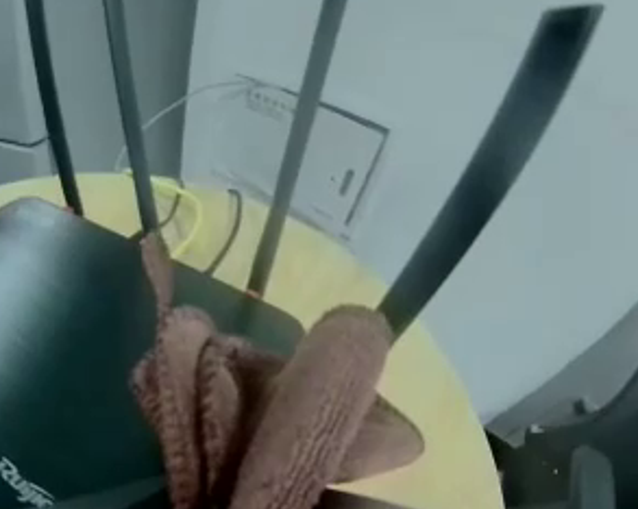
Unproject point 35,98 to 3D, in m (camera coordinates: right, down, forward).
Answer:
(-0.418, -0.270, 0.379)

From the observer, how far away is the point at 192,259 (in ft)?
0.879

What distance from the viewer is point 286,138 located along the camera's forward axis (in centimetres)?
58.1

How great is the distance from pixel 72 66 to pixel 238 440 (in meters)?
0.648

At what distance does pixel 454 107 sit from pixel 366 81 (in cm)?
13.3

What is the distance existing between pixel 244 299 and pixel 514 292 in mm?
534

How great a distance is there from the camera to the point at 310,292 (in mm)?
289

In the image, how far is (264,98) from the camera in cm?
56.8

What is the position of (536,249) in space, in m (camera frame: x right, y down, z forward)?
(0.351, -0.018, 0.511)

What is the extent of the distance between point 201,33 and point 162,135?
0.360 meters

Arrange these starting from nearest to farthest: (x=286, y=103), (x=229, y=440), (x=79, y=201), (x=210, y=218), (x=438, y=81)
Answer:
(x=229, y=440), (x=79, y=201), (x=210, y=218), (x=438, y=81), (x=286, y=103)

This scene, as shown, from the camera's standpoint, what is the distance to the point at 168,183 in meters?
0.334

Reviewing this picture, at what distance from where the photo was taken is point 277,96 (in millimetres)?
556

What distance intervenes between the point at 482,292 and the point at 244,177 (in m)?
0.494

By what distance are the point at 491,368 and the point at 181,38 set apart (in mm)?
1045

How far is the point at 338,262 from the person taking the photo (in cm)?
33.7

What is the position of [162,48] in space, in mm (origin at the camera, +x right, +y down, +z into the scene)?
(-343, -511, 682)

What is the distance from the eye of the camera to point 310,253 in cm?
33.2

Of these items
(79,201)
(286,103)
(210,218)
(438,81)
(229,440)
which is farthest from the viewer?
(286,103)

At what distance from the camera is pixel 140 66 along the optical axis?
0.627 metres

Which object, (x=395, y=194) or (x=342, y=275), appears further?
(x=395, y=194)

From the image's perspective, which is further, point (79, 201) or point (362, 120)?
point (362, 120)

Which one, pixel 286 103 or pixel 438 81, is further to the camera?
pixel 286 103
